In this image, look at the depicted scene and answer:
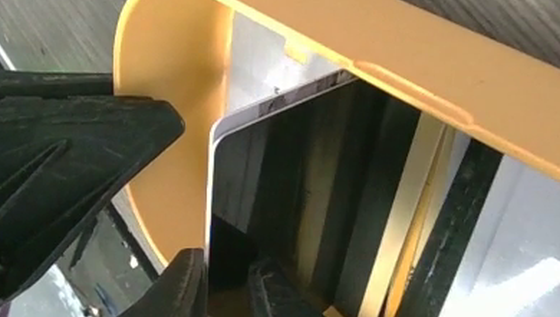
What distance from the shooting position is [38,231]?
188 millimetres

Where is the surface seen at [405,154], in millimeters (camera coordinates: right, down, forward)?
(32, -1, 162)

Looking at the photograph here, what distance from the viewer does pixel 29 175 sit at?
17.6cm

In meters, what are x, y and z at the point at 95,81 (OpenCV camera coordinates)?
(-0.057, -0.024, 0.188)

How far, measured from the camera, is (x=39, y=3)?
0.987ft

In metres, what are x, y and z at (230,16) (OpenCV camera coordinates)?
(-0.015, -0.042, 0.185)

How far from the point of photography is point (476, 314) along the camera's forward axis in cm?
16.8

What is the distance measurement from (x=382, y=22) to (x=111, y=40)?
0.528 ft

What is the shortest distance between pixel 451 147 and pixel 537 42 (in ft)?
0.105

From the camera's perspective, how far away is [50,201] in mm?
185

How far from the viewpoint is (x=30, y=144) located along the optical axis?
17.4 cm

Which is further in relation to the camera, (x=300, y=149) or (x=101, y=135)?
(x=101, y=135)

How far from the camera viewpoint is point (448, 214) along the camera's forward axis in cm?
16.3

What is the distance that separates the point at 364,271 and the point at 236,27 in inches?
3.18

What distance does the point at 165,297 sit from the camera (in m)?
0.106

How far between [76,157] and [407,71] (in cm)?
10.8

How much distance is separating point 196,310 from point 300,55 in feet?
0.274

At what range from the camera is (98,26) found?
0.267 m

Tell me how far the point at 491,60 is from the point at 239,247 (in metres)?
0.066
